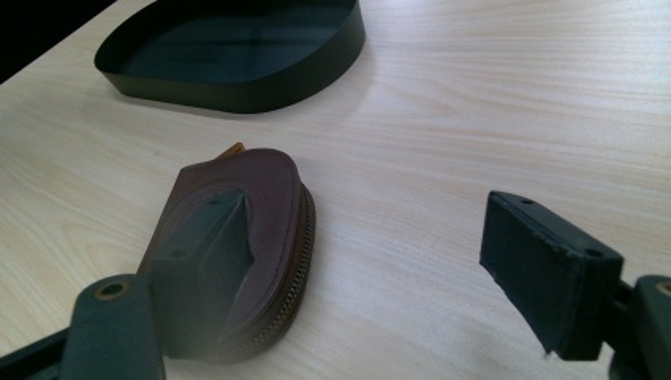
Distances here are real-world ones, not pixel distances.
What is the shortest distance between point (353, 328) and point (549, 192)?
0.367ft

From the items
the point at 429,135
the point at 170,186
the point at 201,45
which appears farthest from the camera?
the point at 201,45

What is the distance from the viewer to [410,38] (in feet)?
0.871

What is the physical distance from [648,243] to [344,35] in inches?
8.29

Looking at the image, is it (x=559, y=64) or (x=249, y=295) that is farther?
(x=559, y=64)

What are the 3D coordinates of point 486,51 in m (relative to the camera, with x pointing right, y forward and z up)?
(0.103, 0.233, 0.094)

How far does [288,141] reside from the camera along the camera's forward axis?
0.234 metres

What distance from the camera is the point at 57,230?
24.7 cm

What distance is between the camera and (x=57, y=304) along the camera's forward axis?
20.5cm

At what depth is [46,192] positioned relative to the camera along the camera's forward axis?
28.1 centimetres

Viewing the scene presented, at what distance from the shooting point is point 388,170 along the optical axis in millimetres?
197

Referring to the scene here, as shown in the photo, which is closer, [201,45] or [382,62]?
[382,62]

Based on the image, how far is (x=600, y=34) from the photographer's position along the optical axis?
0.213 meters

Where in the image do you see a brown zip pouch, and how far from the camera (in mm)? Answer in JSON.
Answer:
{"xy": [269, 197], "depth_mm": 173}

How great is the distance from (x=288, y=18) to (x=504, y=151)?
0.253 meters

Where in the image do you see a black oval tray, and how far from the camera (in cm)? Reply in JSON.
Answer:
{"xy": [261, 87], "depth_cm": 24.3}

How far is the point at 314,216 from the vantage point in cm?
18.5

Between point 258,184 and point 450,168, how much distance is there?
103mm

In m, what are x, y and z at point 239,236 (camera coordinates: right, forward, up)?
(-0.026, 0.093, -0.013)
